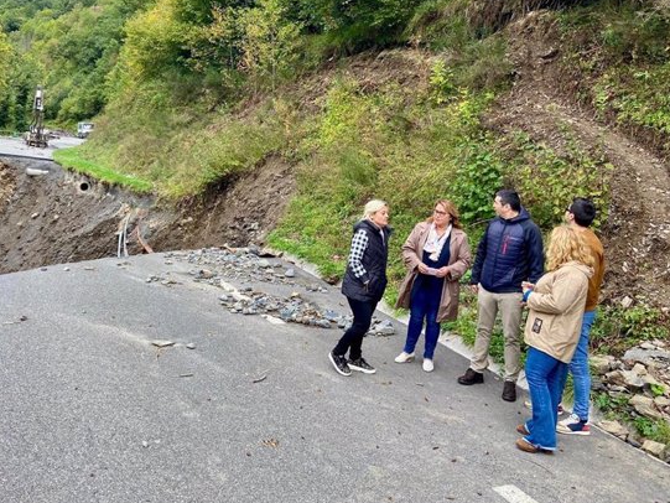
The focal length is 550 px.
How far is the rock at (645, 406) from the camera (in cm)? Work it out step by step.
Edges: (629, 401), (662, 414)
True size ≈ 31.2 cm
Apparent size = √((662 - 629)² + (414 - 401)²) = 35 px
Depth = focal length × true size / apparent size = 550 × 31.2 / 35 = 490.3 cm
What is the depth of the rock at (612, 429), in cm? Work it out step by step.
Edges: (598, 421), (628, 434)
True size ≈ 28.3 cm
Apparent size = √((628 - 598)² + (434 - 421)²) = 33 px
Depth = focal length × true size / apparent size = 550 × 28.3 / 33 = 471.7 cm
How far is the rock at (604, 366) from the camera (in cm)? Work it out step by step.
Edges: (589, 362), (617, 362)
True size ≈ 27.9 cm
Apparent size = 617 - 589 = 28 px
Depth = focal length × true size / apparent size = 550 × 27.9 / 28 = 548.0 cm
